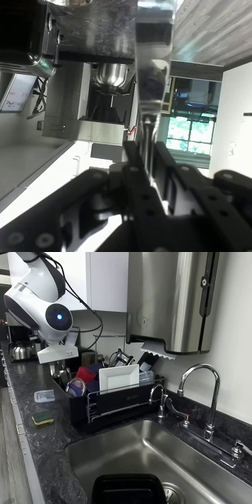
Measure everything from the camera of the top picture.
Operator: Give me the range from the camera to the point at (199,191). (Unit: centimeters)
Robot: 10.5 centimeters
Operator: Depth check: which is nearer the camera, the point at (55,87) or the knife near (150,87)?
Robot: the knife near (150,87)
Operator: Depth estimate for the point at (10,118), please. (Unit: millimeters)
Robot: 1108 millimeters
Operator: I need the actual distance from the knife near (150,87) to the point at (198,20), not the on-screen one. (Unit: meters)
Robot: 3.232 meters
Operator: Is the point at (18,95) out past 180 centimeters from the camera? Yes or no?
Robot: no
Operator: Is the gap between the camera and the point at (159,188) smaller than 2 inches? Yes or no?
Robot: no
